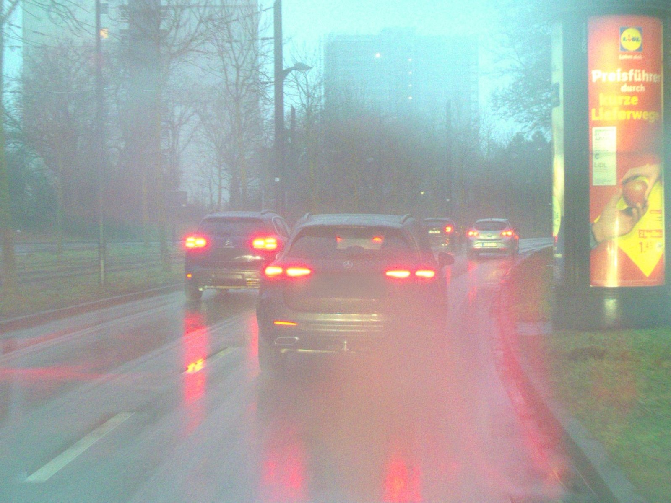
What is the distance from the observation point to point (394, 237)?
519 inches

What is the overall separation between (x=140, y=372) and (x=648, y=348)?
5461mm

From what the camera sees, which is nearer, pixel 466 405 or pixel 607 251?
pixel 466 405

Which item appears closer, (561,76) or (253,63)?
(561,76)

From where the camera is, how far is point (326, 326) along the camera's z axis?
43.2ft

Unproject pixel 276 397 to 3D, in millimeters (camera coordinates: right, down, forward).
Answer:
(-531, 1324, 13081)

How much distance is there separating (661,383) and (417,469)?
2337 millimetres

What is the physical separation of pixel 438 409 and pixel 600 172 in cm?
605

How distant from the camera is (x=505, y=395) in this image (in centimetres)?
1305

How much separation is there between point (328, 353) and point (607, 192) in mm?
6305

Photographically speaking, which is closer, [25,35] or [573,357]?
[573,357]

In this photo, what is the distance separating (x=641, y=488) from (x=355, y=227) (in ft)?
18.1

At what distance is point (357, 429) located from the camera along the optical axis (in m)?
13.1

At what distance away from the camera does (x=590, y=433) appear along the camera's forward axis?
10019 mm

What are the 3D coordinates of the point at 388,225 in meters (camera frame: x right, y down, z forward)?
(0.49, -0.24, 13.17)

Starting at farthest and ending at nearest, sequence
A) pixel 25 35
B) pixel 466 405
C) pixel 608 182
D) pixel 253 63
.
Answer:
pixel 253 63
pixel 25 35
pixel 608 182
pixel 466 405

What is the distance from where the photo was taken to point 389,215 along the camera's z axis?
13170 millimetres

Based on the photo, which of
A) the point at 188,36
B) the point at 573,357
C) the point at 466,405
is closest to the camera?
the point at 466,405

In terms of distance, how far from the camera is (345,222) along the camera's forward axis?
13.1 m

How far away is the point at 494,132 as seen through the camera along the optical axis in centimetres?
1310

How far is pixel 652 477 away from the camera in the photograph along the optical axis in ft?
27.3

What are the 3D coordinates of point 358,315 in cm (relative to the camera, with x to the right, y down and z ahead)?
(21, 58, 1316)

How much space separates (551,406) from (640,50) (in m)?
7.66
